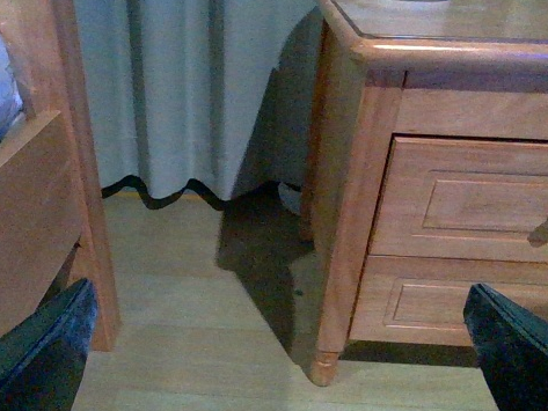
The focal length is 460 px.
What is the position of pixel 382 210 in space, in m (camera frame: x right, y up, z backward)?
(0.113, -0.005, -0.492)

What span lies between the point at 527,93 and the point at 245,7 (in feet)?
1.708

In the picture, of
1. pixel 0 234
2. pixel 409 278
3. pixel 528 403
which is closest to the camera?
pixel 528 403

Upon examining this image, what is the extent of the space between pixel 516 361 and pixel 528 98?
40.9 cm

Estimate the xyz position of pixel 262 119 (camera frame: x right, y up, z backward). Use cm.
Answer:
(-2.4, 17.2, -92.8)

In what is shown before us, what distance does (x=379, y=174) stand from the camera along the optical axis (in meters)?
0.465

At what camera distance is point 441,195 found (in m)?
0.484

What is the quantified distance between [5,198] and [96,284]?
0.249 metres

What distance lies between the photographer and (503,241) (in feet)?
1.691

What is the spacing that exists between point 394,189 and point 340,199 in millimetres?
59

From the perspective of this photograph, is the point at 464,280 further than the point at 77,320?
Yes

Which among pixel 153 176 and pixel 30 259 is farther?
pixel 153 176

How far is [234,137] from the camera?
3.069 feet

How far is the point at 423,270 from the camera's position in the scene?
1.767ft

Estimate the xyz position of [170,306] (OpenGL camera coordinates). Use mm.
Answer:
(-175, -171, -773)

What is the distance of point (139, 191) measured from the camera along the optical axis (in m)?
1.087

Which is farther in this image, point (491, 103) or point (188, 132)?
point (188, 132)

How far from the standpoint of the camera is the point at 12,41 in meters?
0.429

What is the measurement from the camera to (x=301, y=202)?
0.891 metres

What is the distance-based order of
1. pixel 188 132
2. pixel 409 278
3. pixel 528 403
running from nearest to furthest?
pixel 528 403
pixel 409 278
pixel 188 132

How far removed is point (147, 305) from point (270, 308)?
0.208m

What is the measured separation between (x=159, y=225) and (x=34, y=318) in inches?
36.02

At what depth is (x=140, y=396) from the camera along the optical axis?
0.625m
